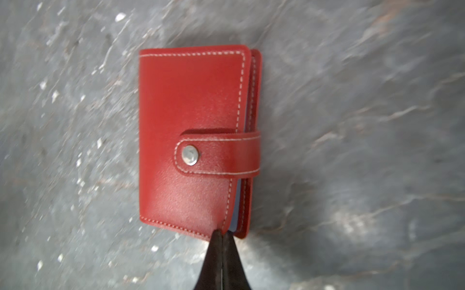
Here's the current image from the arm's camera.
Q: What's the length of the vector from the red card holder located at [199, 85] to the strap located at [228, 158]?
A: Straight line: 0.040 m.
